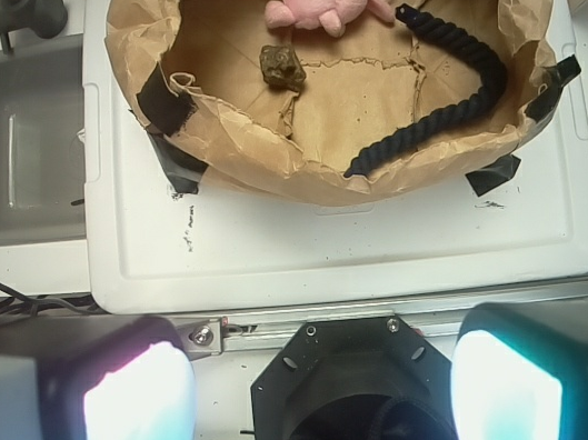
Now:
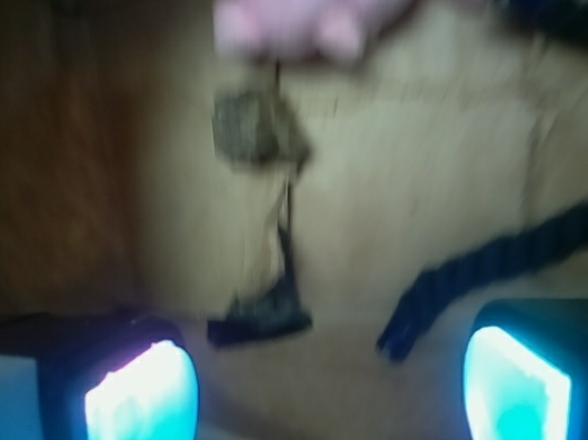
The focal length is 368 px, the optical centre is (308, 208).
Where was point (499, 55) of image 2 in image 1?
[399, 47]
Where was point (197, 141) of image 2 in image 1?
[241, 76]
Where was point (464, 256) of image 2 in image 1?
[384, 139]
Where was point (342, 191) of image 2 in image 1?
[322, 107]
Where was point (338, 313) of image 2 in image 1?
[316, 175]
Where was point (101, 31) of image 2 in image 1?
[189, 12]
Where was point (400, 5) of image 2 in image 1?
[356, 15]
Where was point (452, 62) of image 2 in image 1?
[378, 49]
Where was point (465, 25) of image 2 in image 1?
[384, 32]
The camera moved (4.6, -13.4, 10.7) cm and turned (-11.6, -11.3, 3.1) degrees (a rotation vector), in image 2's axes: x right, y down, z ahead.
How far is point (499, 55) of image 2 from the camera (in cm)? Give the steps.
Same point in image 1: (399, 47)
Lens distortion: too large to triangulate
Estimated depth ~ 13.8 cm
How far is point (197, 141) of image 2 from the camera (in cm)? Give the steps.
Same point in image 1: (241, 76)
Lens distortion: small
Corrected for the turn = (241, 76) rotated by (11.6, 11.3, -3.1) degrees = (302, -10)
Shift in y = -10 - 141 = -151 px
Pixels from centre = -10 - 208 = -218 px
Depth = (focal length * move down - pixels from centre * move ahead) / shift = (368 * (-13.4) - (-218) * 10.7) / (-151) = (-4931.2 - (-2332.6)) / (-151) = -2598.6 / (-151) = 17.2 cm
